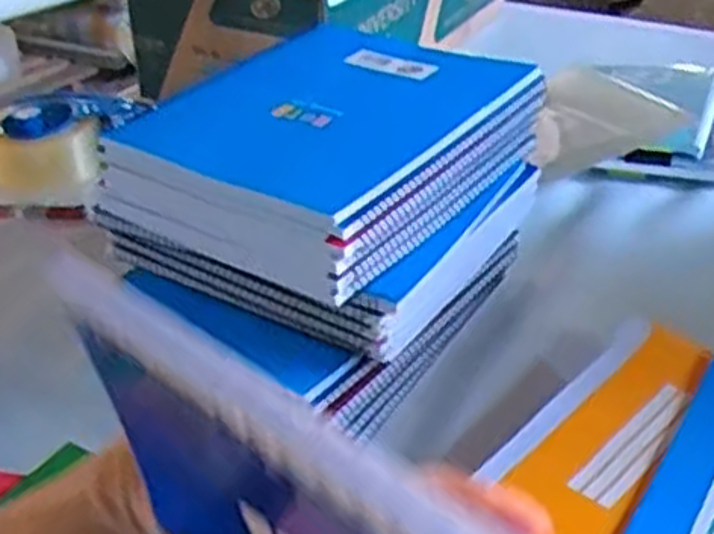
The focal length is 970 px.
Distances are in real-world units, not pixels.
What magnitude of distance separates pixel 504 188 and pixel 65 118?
535 millimetres

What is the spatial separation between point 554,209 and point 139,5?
0.54 metres

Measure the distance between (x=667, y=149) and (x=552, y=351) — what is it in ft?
1.01

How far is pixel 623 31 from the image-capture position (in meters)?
1.27

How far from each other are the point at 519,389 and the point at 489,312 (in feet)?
0.28

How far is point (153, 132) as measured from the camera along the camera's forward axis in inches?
26.48

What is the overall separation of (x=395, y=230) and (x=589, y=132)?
402 millimetres

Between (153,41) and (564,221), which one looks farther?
(153,41)

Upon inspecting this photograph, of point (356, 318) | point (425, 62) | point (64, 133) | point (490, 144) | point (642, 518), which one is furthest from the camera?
point (64, 133)

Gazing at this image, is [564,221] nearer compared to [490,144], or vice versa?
[490,144]

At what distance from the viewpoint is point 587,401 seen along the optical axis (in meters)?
0.60

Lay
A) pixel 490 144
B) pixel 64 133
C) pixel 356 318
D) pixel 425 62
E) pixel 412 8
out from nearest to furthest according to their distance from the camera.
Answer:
pixel 356 318 < pixel 490 144 < pixel 425 62 < pixel 64 133 < pixel 412 8

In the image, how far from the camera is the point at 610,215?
2.931 ft

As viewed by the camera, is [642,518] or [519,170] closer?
[642,518]

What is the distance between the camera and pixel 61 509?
212 mm

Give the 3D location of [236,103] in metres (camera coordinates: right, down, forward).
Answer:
(-0.086, -0.117, 0.688)

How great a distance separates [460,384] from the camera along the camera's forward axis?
69.1cm

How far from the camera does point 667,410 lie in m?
0.59

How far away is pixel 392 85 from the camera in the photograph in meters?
0.73

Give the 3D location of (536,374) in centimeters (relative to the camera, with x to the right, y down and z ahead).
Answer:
(13.0, 7.8, 71.2)

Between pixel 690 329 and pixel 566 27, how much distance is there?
2.123 feet

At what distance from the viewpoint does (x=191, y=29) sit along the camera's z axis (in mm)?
1081

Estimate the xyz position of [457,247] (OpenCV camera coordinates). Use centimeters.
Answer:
(6.8, -1.3, 65.9)
